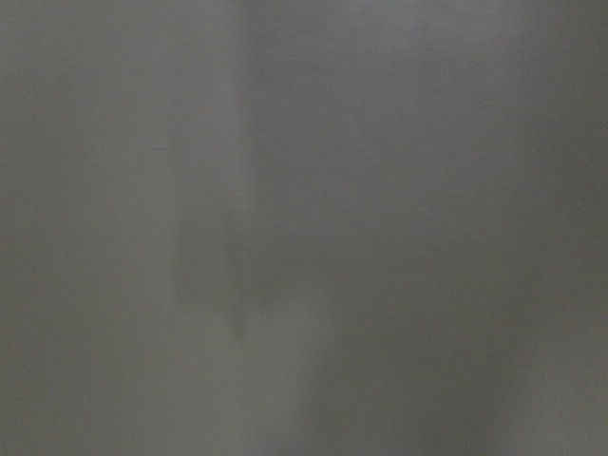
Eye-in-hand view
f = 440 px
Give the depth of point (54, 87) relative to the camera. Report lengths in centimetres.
~23.9 centimetres
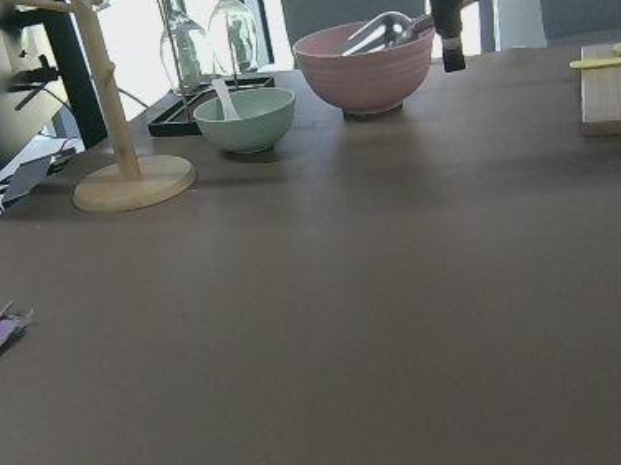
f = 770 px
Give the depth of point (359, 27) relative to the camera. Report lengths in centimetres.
~114.4 centimetres
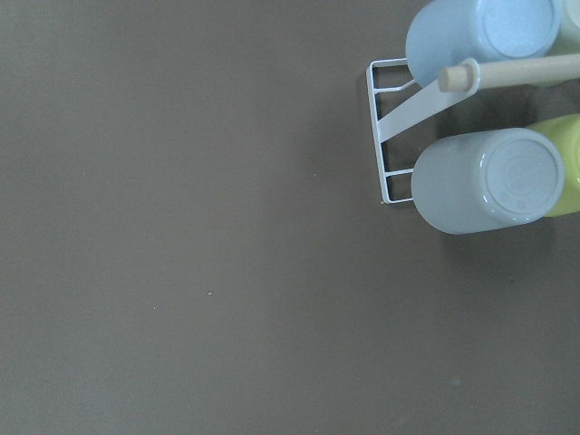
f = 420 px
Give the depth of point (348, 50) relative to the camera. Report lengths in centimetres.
~39.6 centimetres
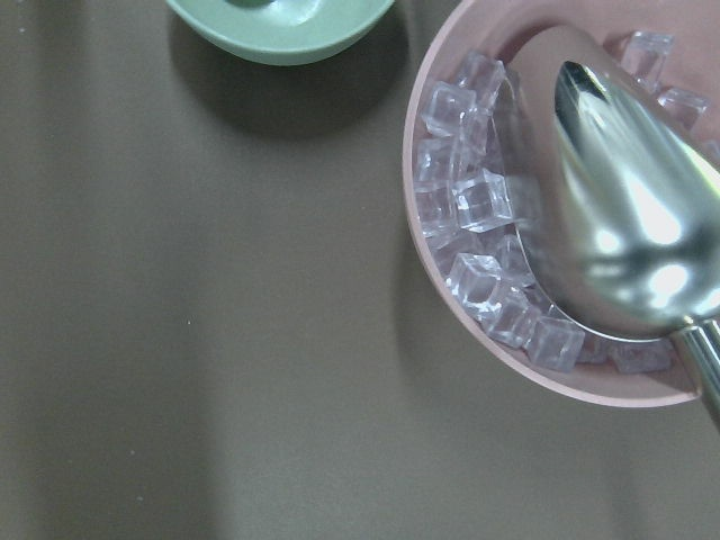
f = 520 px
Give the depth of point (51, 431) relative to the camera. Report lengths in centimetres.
~27.8 centimetres
